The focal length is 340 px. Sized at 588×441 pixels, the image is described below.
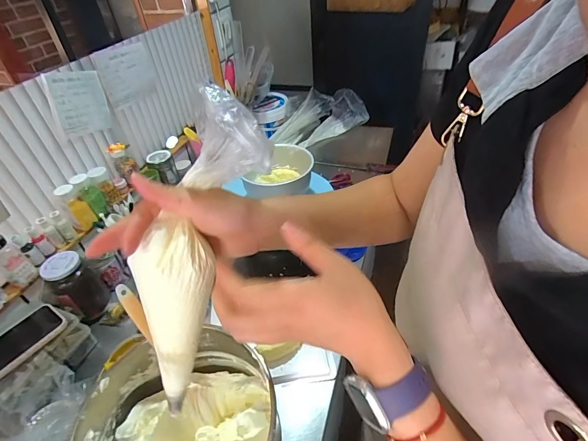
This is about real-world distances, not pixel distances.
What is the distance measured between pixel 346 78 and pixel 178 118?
1.153 m

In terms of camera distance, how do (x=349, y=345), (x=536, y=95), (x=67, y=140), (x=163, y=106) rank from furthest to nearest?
(x=163, y=106)
(x=67, y=140)
(x=349, y=345)
(x=536, y=95)

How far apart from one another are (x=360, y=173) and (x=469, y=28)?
188.4cm

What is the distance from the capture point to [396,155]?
2.291m

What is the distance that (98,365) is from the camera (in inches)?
27.33

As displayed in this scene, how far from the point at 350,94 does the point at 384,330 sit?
1.164m

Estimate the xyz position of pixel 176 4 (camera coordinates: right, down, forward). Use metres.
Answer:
(-0.419, -0.772, 1.210)

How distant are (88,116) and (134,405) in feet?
2.042

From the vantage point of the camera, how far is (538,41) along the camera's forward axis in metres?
0.201

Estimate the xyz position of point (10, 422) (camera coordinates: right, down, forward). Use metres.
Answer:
(-0.437, 0.311, 0.521)

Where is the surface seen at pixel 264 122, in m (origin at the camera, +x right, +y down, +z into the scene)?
(-0.108, -0.359, 1.243)

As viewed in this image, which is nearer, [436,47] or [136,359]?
[136,359]

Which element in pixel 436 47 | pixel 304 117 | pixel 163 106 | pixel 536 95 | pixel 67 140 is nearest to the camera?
pixel 536 95

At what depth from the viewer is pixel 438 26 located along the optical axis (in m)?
1.937

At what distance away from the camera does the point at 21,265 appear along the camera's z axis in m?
0.652

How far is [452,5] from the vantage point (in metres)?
2.203

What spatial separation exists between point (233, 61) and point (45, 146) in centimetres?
70.9

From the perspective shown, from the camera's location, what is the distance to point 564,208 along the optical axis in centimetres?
17.6

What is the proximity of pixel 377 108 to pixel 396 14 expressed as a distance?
0.517m

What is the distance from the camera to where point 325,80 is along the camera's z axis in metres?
1.812

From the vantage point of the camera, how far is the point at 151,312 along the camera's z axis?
31.9 centimetres

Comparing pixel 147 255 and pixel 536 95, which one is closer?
pixel 536 95

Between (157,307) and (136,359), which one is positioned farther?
(136,359)
